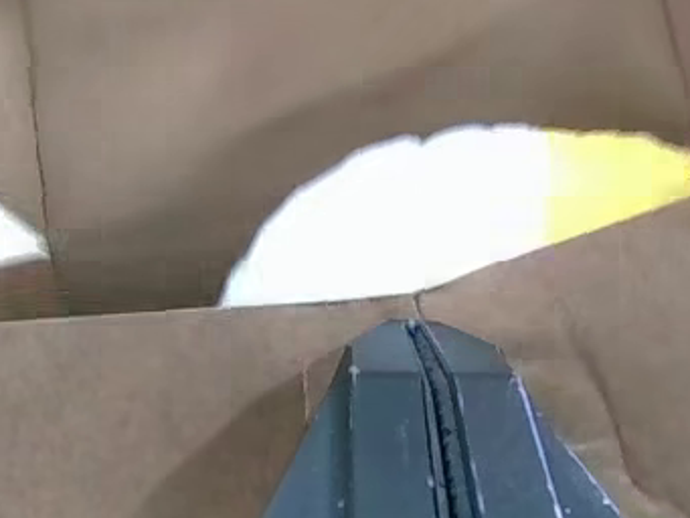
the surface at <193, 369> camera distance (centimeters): 10
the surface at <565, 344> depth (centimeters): 10
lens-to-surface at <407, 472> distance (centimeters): 7
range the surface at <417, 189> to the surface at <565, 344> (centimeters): 5
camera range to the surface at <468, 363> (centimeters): 8
